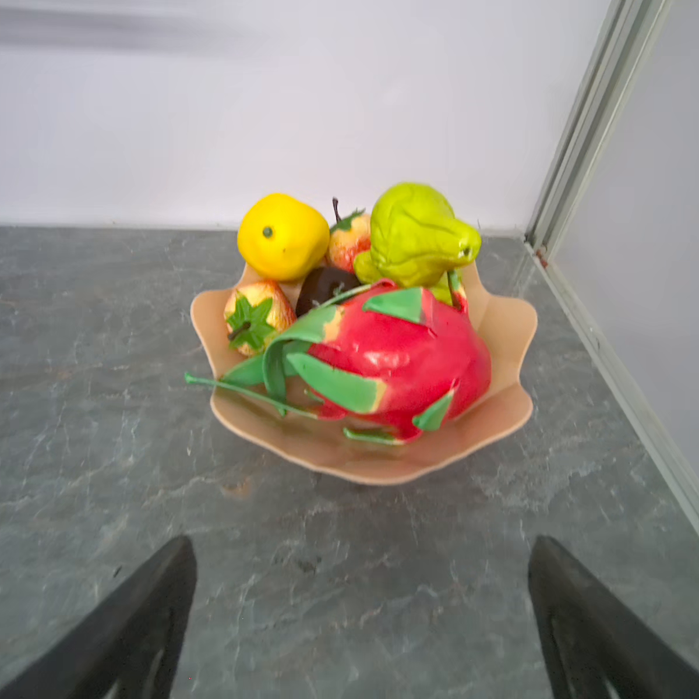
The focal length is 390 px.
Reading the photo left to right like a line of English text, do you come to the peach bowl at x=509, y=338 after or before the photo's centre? After.
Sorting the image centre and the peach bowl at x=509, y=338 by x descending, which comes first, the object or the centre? The object.
